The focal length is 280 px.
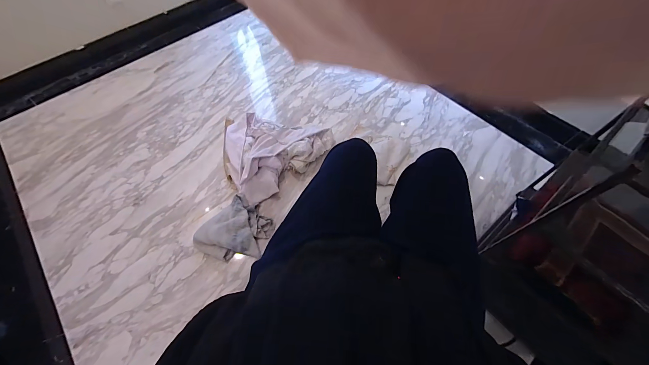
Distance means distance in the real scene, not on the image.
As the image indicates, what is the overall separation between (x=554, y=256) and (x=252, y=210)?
39.88 inches

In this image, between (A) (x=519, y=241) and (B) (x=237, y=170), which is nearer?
(A) (x=519, y=241)

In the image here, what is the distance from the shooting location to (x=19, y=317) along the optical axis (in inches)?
42.17

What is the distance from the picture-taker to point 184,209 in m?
1.240

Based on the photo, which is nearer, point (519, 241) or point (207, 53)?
point (519, 241)

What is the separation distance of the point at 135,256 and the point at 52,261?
33.0 centimetres

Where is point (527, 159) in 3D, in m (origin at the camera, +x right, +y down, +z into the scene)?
(0.952, -0.106, 1.291)

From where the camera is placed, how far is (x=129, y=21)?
1775 millimetres

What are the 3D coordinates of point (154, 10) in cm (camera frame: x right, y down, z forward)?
(-120.0, -120.9, 193.9)

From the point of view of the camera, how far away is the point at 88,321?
3.313 ft

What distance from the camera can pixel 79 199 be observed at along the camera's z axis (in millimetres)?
1270

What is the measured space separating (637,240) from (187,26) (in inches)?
95.49

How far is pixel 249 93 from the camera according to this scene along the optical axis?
1.587 metres

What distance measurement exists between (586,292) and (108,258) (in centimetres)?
156.2

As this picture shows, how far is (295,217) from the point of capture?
1.932 feet

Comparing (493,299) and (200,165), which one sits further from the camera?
(200,165)

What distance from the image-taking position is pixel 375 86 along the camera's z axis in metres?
1.571

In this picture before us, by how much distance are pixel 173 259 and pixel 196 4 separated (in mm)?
1782

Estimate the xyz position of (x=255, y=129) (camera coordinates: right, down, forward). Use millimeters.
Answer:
(-334, -253, 1326)

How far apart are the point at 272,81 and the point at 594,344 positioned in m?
1.666

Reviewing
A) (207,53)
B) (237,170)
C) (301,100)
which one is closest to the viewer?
(237,170)

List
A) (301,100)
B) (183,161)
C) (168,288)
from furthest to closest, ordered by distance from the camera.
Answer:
1. (301,100)
2. (183,161)
3. (168,288)

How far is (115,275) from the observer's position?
1111mm
